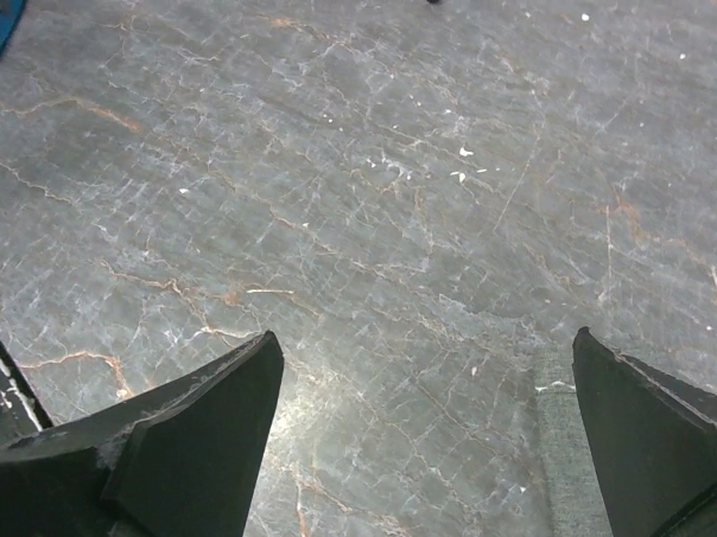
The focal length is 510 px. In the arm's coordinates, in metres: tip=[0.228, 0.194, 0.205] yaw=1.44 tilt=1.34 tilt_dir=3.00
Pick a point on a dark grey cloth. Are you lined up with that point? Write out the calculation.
Dark grey cloth: at (583, 536)
Going straight down, the gripper lands at: (424, 447)
Gap right in the image ≈ 0.090 m
Gap up in the image ≈ -0.052 m
Image right, in the arm's axes = (cos(yaw), sin(yaw)) = (cos(1.44), sin(1.44)) = (0.130, 0.991)
Image up, in the arm's axes = (-sin(yaw), cos(yaw)) = (-0.991, 0.130)
Move = gap right · image right + gap up · image up = 0.090 · (0.130, 0.991) + (-0.052) · (-0.991, 0.130) = (0.063, 0.082) m
Goal = tip + move = (0.228, 0.194) + (0.063, 0.082) = (0.291, 0.276) m
Distance to move = √(0.063² + 0.082²) = 0.103 m
Lined up (within 0.02 m)? 0.103 ≥ 0.02, so no
